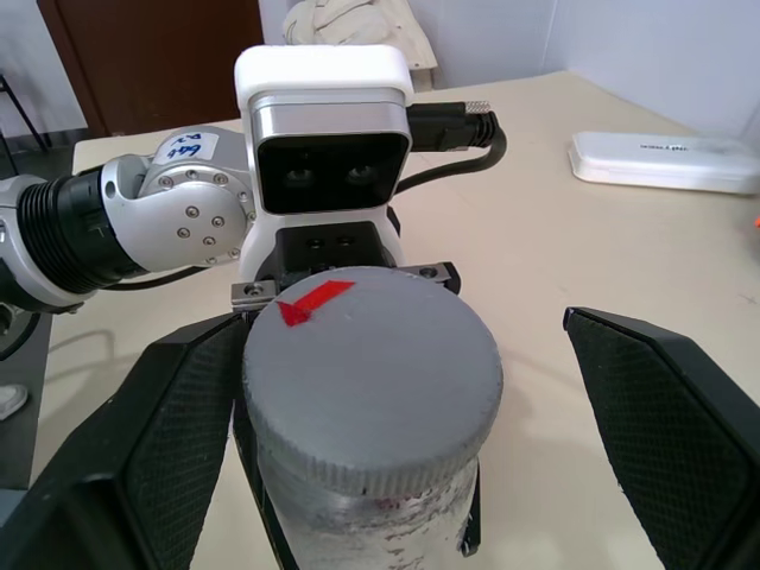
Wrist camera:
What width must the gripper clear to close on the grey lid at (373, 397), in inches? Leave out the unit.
1.8
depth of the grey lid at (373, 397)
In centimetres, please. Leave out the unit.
7.8
